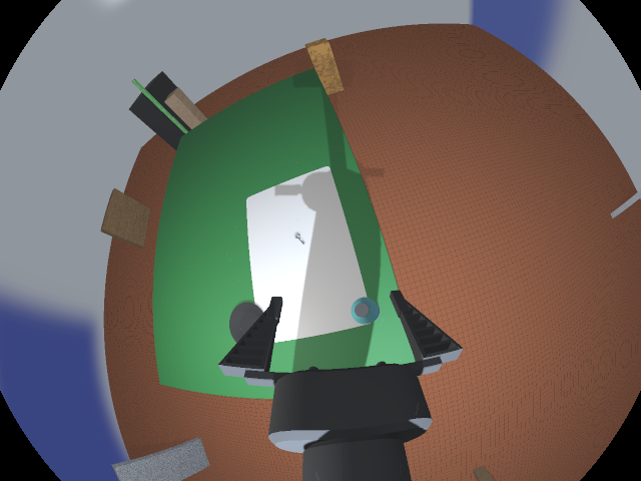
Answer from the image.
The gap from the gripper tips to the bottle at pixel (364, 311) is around 0.290 meters.
